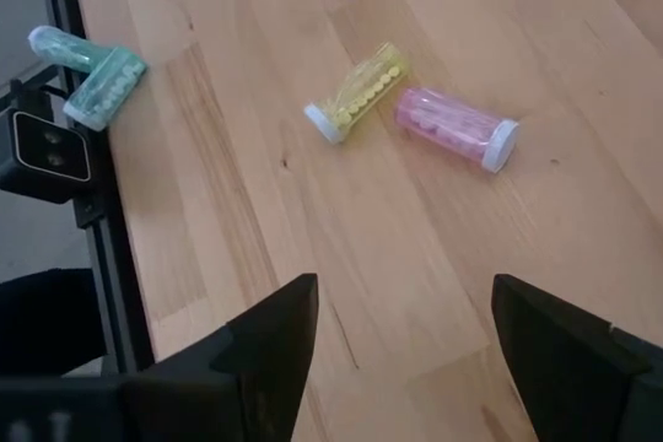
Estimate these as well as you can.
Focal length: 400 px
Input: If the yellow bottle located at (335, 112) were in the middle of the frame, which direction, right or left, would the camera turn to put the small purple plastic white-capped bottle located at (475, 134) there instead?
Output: right
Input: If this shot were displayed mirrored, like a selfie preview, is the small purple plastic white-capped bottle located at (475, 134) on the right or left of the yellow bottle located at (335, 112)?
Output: left
